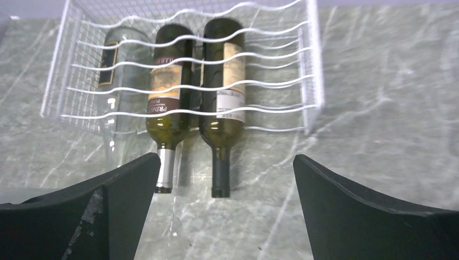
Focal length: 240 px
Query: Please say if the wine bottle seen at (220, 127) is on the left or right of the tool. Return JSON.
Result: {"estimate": "left"}
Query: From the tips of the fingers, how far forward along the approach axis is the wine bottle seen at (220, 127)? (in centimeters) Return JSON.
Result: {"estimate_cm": 15}
